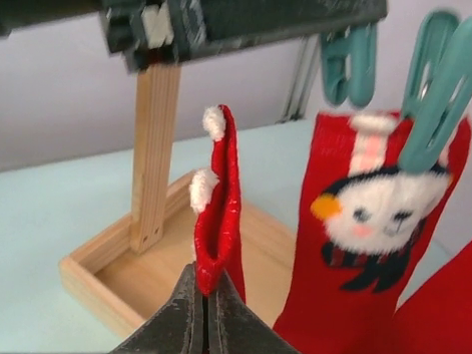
Let's figure out how wide the teal clip near column 355, row 46 is. Use a full sentence.
The real-world width of the teal clip near column 355, row 46 is close to 21 mm.
Not the pixel distance, the real one: how far is the red sock near column 370, row 210 from the teal clip near column 355, row 46? Use a full sentence.
In the real scene, the red sock near column 370, row 210 and the teal clip near column 355, row 46 are separated by 65 mm, point to point.
For this image, determine the depth of the red sock near column 370, row 210. Use a full sentence.
The image puts the red sock near column 370, row 210 at a depth of 180 mm.
